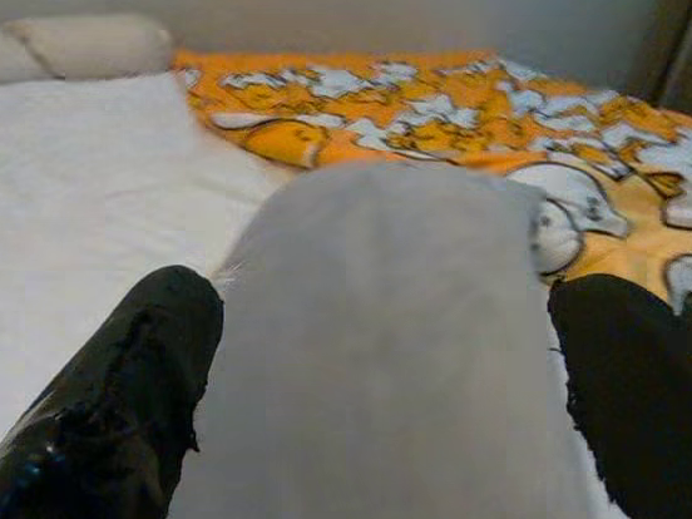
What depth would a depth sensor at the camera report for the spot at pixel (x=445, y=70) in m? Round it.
1.20 metres
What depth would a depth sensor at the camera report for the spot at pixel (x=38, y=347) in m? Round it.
0.41 metres
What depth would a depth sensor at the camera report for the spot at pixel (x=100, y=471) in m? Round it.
0.06 metres
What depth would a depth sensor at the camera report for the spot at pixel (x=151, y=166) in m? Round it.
0.71 metres
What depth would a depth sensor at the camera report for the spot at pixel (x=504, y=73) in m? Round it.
1.20 metres
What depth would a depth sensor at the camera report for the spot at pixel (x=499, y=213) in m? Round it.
0.37 metres
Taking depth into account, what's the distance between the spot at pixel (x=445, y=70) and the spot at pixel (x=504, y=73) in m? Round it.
0.14 metres
